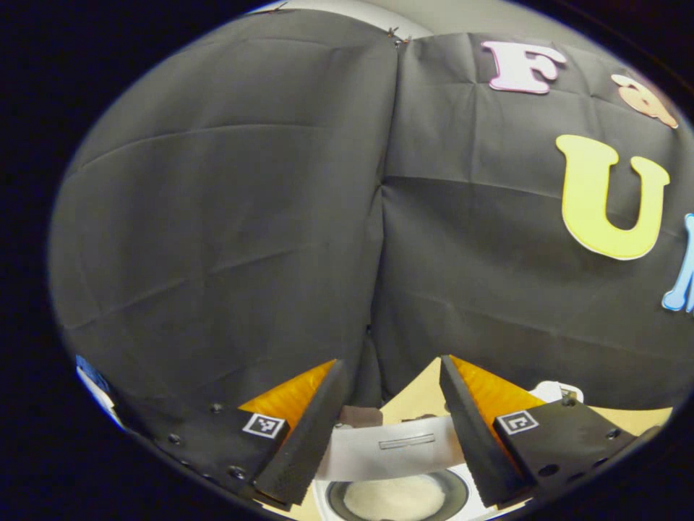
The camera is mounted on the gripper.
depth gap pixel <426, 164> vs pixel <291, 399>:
44 cm
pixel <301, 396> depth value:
10 cm
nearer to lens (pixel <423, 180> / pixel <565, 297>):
Pixel <565, 297>
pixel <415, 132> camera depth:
51 cm
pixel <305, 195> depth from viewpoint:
54 cm
